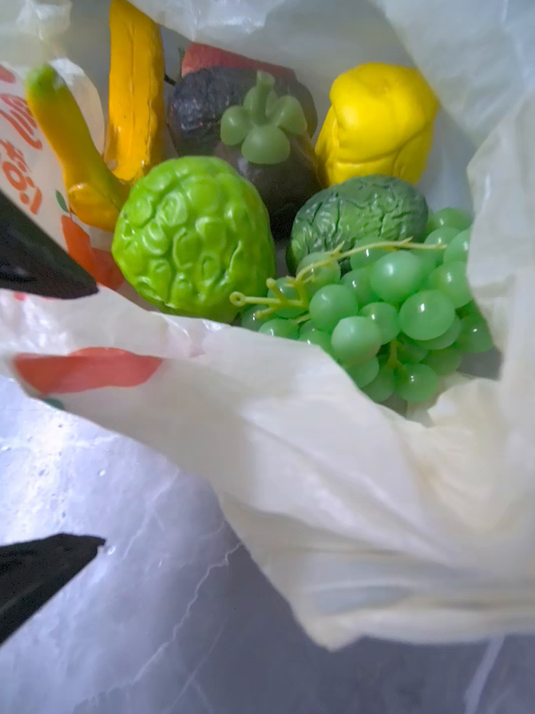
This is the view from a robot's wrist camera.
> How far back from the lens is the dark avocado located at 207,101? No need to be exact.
The z-distance from the camera to the dark avocado located at 207,101 is 205 mm.
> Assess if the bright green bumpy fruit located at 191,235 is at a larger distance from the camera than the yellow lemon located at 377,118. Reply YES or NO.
NO
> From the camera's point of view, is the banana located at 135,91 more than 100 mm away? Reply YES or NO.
YES
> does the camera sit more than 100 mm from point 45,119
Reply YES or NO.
YES
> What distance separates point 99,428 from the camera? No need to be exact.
The camera is separated from point 99,428 by 166 mm.
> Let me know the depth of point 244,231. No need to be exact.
Looking through the camera, point 244,231 is about 156 mm away.
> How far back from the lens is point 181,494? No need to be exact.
The camera sees point 181,494 at a depth of 151 mm.
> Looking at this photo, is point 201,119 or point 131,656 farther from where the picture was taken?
Of point 201,119 and point 131,656, the camera is farther from point 201,119.
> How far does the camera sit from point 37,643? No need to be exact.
Seen from the camera, point 37,643 lies at a depth of 121 mm.
